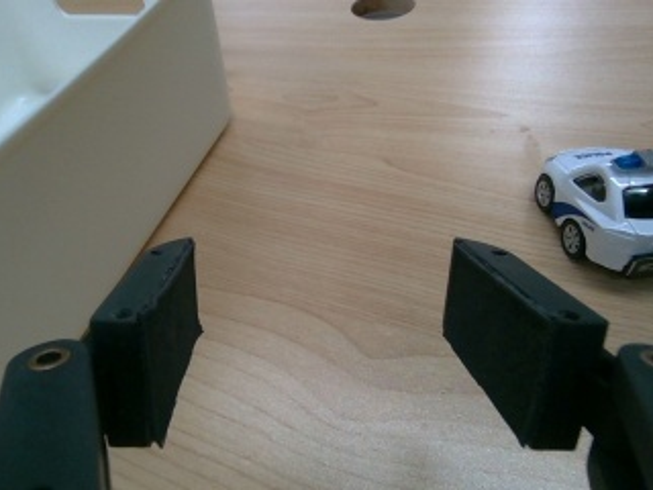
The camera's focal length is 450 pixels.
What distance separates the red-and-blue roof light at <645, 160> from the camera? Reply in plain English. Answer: Measured from the camera, the red-and-blue roof light at <645, 160> is 16.8 cm away.
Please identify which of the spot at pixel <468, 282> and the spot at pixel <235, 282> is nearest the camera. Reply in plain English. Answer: In this photo, of the spot at pixel <468, 282> and the spot at pixel <235, 282>, the one closer to the camera is the spot at pixel <468, 282>.
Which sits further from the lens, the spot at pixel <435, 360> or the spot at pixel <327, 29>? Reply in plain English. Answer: Of the spot at pixel <327, 29> and the spot at pixel <435, 360>, the more distant from the viewpoint is the spot at pixel <327, 29>.
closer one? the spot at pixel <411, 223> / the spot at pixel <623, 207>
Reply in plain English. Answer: Between the spot at pixel <411, 223> and the spot at pixel <623, 207>, the lens is nearest to the spot at pixel <623, 207>.
